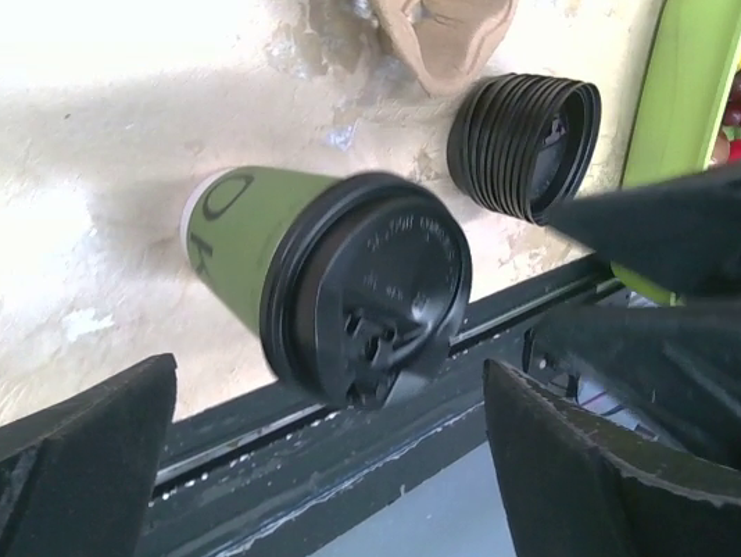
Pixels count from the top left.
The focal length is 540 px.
How big is the sideways gap from the hand to the black lid at x=368, y=282, and which way?

12mm right

Does the TCP fall short of the black lid at x=368, y=282 after 97mm along its heading? (yes/no)

No

